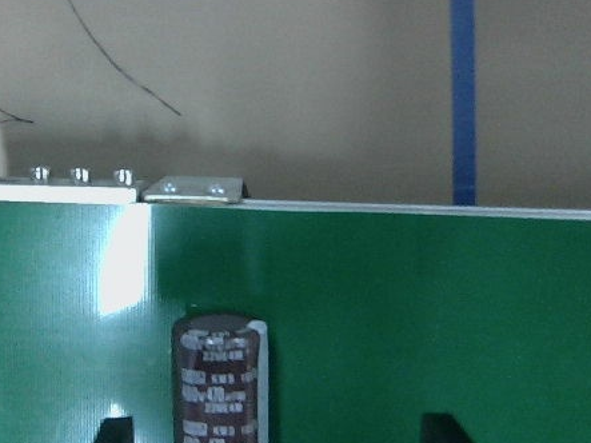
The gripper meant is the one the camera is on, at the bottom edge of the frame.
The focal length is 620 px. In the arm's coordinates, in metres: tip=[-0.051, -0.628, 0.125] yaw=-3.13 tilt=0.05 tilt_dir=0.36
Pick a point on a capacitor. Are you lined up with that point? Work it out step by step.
Capacitor: at (220, 383)
Where the gripper would land: (270, 374)
Error right in the image ≈ -0.016 m
Error up in the image ≈ 0.000 m
Image right, in the arm's axes = (cos(yaw), sin(yaw)) = (cos(-3.13), sin(-3.13)) = (-1.000, -0.012)
Image up, in the arm's axes = (-sin(yaw), cos(yaw)) = (0.012, -1.000)
Move = error right × image right + error up × image up = -0.016 × (-1.000, -0.012) + 0.000 × (0.012, -1.000) = (0.016, 0.000) m
Goal = tip + move = (-0.051, -0.628) + (0.016, 0.000) = (-0.035, -0.628) m
Distance to move = √(0.016² + 0.000²) = 0.016 m
Lined up (within 0.02 m)? 0.016 < 0.02, so yes
